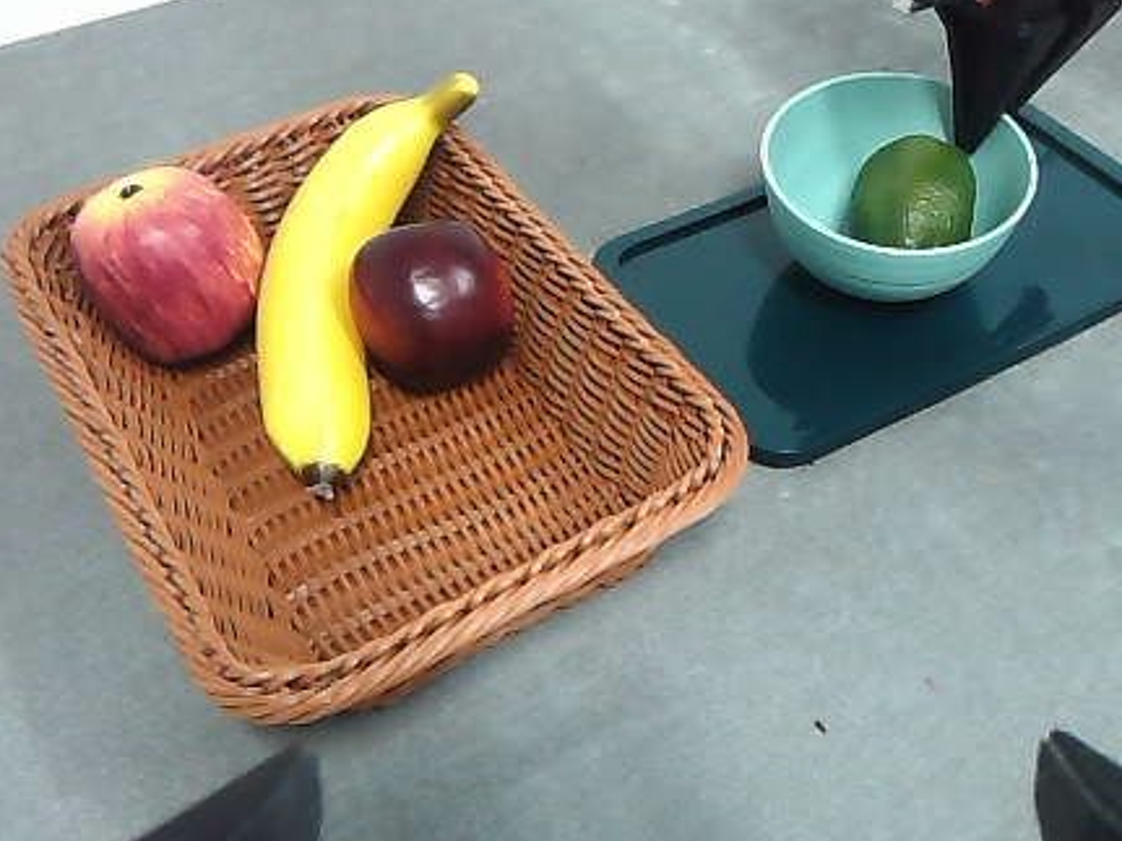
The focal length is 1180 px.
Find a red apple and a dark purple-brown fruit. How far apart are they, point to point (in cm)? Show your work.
Red apple: at (165, 259), depth ≈ 46.3 cm
Dark purple-brown fruit: at (433, 300), depth ≈ 45.9 cm
Difference in the image plane ≈ 10.6 cm
Depth difference = 46.3 − 45.9 = 0.4 cm
Distance = √(difference in the image plane² + depth difference²) = √(10.6² + 0.4²) = 10.6 cm
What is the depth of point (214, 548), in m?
0.420
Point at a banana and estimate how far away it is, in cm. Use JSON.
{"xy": [329, 253], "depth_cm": 48.9}
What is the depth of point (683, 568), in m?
0.453
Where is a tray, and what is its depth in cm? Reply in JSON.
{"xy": [873, 360], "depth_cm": 52.1}
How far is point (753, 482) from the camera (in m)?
0.480
